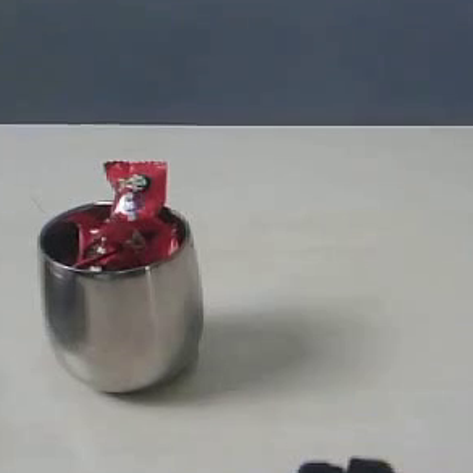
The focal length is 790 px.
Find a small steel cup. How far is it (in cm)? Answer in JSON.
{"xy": [123, 330], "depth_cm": 35.4}
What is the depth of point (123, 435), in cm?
36.7
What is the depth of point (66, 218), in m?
0.373
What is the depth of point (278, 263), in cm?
49.1
